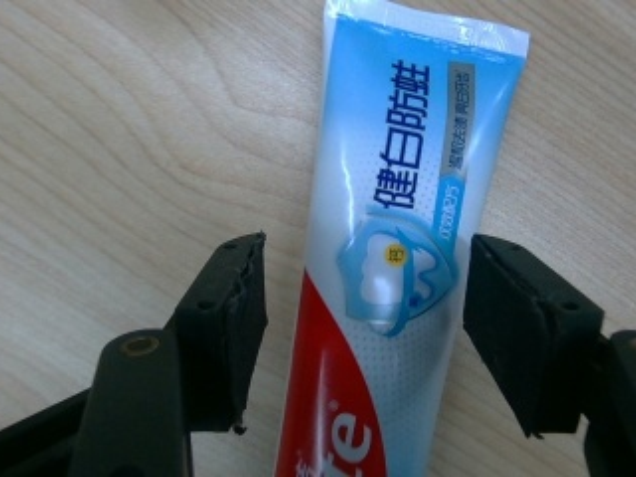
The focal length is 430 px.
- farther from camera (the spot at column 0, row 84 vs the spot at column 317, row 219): spot at column 0, row 84
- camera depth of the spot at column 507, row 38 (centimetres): 11.8
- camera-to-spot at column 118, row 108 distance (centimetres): 13.0
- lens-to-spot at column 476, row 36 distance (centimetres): 11.8
